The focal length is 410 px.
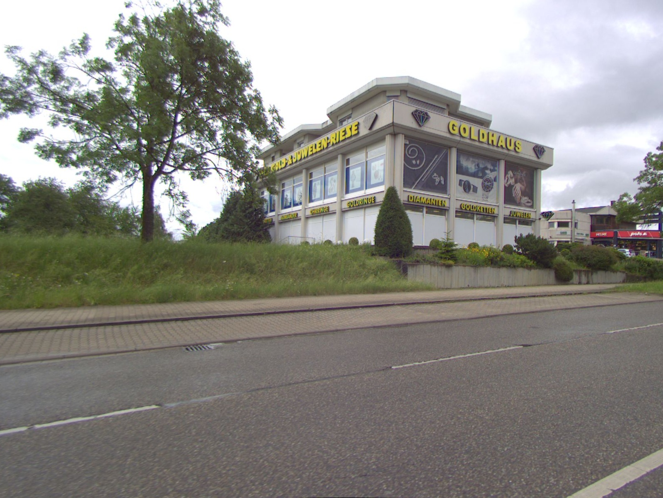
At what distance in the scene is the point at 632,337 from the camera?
7.66 meters

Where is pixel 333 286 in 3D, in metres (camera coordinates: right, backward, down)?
(0.08, -15.55, 1.38)

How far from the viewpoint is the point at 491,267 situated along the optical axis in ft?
74.9

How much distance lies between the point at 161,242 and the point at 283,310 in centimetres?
832

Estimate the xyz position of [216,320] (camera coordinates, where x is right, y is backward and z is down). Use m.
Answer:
(-2.69, -9.70, 1.60)

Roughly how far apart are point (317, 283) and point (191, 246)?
5.75 m

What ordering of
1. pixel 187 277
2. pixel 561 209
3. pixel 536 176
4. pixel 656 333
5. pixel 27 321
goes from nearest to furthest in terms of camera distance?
pixel 656 333 < pixel 27 321 < pixel 187 277 < pixel 536 176 < pixel 561 209

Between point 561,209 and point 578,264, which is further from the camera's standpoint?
point 561,209

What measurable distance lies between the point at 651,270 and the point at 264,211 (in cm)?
3354

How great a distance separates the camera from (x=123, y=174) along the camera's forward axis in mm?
15362

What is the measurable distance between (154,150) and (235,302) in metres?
8.34

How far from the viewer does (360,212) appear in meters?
29.5

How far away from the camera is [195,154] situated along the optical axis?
1527cm

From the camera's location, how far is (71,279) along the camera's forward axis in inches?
530

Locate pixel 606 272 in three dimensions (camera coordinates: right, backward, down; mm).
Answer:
(20160, -29059, 1641)

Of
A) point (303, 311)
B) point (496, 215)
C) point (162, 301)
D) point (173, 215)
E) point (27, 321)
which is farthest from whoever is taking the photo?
point (496, 215)

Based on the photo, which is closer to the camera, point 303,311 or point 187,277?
point 303,311

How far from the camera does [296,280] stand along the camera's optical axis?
1527cm

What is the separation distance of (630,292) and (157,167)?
21589 mm

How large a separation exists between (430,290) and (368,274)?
10.1 feet

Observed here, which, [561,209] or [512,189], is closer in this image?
[512,189]

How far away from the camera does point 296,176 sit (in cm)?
4080

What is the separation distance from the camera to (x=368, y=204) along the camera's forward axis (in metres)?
28.7
